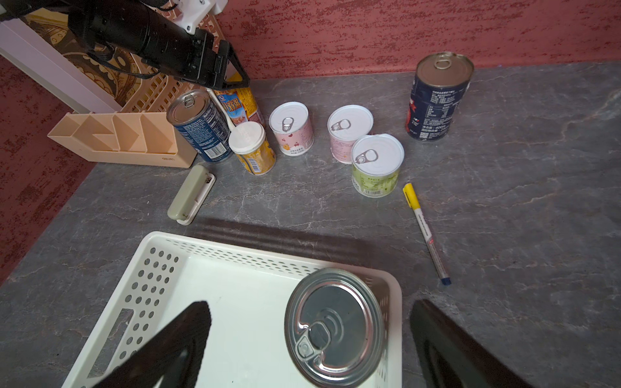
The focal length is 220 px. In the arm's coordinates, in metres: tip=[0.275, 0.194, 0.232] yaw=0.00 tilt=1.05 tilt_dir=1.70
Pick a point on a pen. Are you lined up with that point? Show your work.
Pen: at (408, 190)
Spot straight below the gripper: (337, 327)
Offset right in the image ≈ 0.113 m
Offset up in the image ≈ 0.176 m
Image right, in the arm's axes = (cos(yaw), sin(yaw)) = (cos(0.00), sin(0.00)) = (1.000, 0.000)
Image up, in the arm's axes = (-sin(yaw), cos(yaw)) = (0.000, 1.000)
Move = offset right · image right + offset up · image up = 0.113 · (1.000, 0.000) + 0.176 · (0.000, 1.000) = (0.113, 0.176) m
Goal = tip + move = (0.275, 0.194) + (0.113, 0.176) = (0.388, 0.370) m
Distance to move = √(0.113² + 0.176²) = 0.209 m
Lined up (within 0.02 m)? 0.209 ≥ 0.02, so no
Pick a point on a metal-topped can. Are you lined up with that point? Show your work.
Metal-topped can: at (335, 333)
Spot straight below the gripper: (337, 327)
Offset right in the image ≈ -0.002 m
Offset up in the image ≈ -0.004 m
Image right, in the arm's axes = (cos(yaw), sin(yaw)) = (cos(0.00), sin(0.00)) = (1.000, 0.000)
Image up, in the arm's axes = (-sin(yaw), cos(yaw)) = (0.000, 1.000)
Move = offset right · image right + offset up · image up = -0.002 · (1.000, 0.000) + (-0.004) · (0.000, 1.000) = (-0.002, -0.004) m
Goal = tip + move = (0.275, 0.194) + (-0.002, -0.004) = (0.273, 0.190) m
Distance to move = √((-0.002)² + (-0.004)²) = 0.004 m
Lined up (within 0.02 m)? 0.004 < 0.02, so yes
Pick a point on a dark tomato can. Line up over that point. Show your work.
Dark tomato can: at (195, 115)
Spot straight below the gripper: (337, 327)
Offset right in the image ≈ -0.226 m
Offset up in the image ≈ 0.301 m
Image right, in the arm's axes = (cos(yaw), sin(yaw)) = (cos(0.00), sin(0.00)) = (1.000, 0.000)
Image up, in the arm's axes = (-sin(yaw), cos(yaw)) = (0.000, 1.000)
Move = offset right · image right + offset up · image up = -0.226 · (1.000, 0.000) + 0.301 · (0.000, 1.000) = (-0.226, 0.301) m
Goal = tip + move = (0.275, 0.194) + (-0.226, 0.301) = (0.049, 0.495) m
Distance to move = √((-0.226)² + 0.301²) = 0.376 m
Lined up already (within 0.02 m)? 0.376 ≥ 0.02, so no
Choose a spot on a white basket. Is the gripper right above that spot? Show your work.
White basket: at (244, 280)
Spot straight below the gripper: (337, 327)
Offset right in the image ≈ -0.148 m
Offset up in the image ≈ 0.063 m
Image right, in the arm's axes = (cos(yaw), sin(yaw)) = (cos(0.00), sin(0.00)) = (1.000, 0.000)
Image up, in the arm's axes = (-sin(yaw), cos(yaw)) = (0.000, 1.000)
Move = offset right · image right + offset up · image up = -0.148 · (1.000, 0.000) + 0.063 · (0.000, 1.000) = (-0.148, 0.063) m
Goal = tip + move = (0.275, 0.194) + (-0.148, 0.063) = (0.127, 0.257) m
Distance to move = √((-0.148)² + 0.063²) = 0.161 m
Lined up (within 0.02 m)? 0.161 ≥ 0.02, so no
